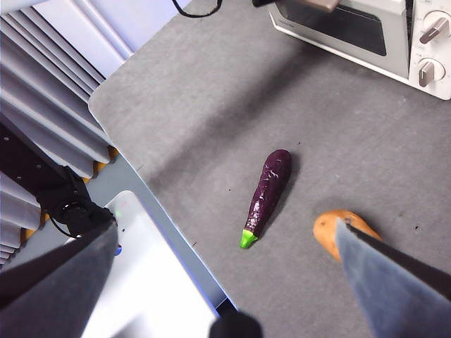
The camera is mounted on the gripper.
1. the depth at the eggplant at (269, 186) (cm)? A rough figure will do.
Around 49 centimetres.
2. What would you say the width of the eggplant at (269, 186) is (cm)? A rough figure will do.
Maybe 4 centimetres.
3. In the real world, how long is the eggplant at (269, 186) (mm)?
Somewhere around 162 millimetres.
